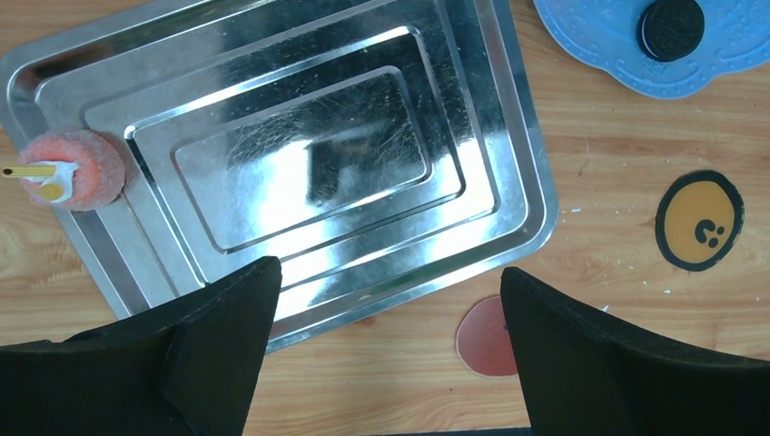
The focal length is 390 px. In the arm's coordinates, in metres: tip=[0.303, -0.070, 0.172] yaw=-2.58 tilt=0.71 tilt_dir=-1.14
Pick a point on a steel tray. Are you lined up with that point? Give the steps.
Steel tray: pixel (319, 123)
Going straight down, the gripper lands at: (369, 210)
Gap right in the image ≈ -0.038 m
Gap up in the image ≈ 0.065 m
Image right, in the arm's axes = (cos(yaw), sin(yaw)) = (cos(-2.58), sin(-2.58)) = (-0.846, -0.533)
Image up, in the arm's axes = (-sin(yaw), cos(yaw)) = (0.533, -0.846)
Move = gap right × image right + gap up × image up = -0.038 × (-0.846, -0.533) + 0.065 × (0.533, -0.846) = (0.067, -0.035) m
Target = tip + move = (0.303, -0.070) + (0.067, -0.035) = (0.370, -0.105) m
Length of the move = √(0.067² + (-0.035)²) = 0.076 m
Lined up (within 0.02 m)? 0.076 ≥ 0.02, so no
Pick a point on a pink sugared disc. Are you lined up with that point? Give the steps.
Pink sugared disc: pixel (485, 350)
Going straight down, the gripper lands at: (369, 210)
Gap right in the image ≈ 0.103 m
Gap up in the image ≈ -0.125 m
Image right, in the arm's axes = (cos(yaw), sin(yaw)) = (cos(-2.58), sin(-2.58)) = (-0.846, -0.533)
Image up, in the arm's axes = (-sin(yaw), cos(yaw)) = (0.533, -0.846)
Move = gap right × image right + gap up × image up = 0.103 × (-0.846, -0.533) + (-0.125) × (0.533, -0.846) = (-0.154, 0.051) m
Target = tip + move = (0.303, -0.070) + (-0.154, 0.051) = (0.149, -0.019) m
Length of the move = √((-0.154)² + 0.051²) = 0.162 m
Lined up (within 0.02 m)? 0.162 ≥ 0.02, so no
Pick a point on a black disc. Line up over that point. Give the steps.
Black disc: pixel (672, 23)
Going straight down, the gripper lands at: (369, 210)
Gap right in the image ≈ 0.219 m
Gap up in the image ≈ 0.143 m
Image right, in the arm's axes = (cos(yaw), sin(yaw)) = (cos(-2.58), sin(-2.58)) = (-0.846, -0.533)
Image up, in the arm's axes = (-sin(yaw), cos(yaw)) = (0.533, -0.846)
Move = gap right × image right + gap up × image up = 0.219 × (-0.846, -0.533) + 0.143 × (0.533, -0.846) = (-0.109, -0.238) m
Target = tip + move = (0.303, -0.070) + (-0.109, -0.238) = (0.194, -0.308) m
Length of the move = √((-0.109)² + (-0.238)²) = 0.262 m
Lined up already (within 0.02 m)? 0.262 ≥ 0.02, so no
